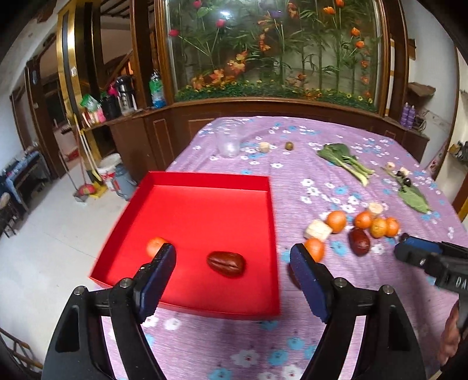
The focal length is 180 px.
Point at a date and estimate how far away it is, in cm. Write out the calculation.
Location: (226, 264)
Edges: (206, 261), (245, 267)
Size in the image = √((245 − 206)² + (267 − 261)²) = 39 px
True size ≈ 4.7 cm
Distance = focal length × true size / size in the image = 180 × 4.7 / 39 = 21.7 cm
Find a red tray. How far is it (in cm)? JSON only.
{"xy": [204, 181], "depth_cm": 33.3}
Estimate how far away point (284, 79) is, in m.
1.121
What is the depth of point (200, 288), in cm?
19.7
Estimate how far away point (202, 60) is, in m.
1.083
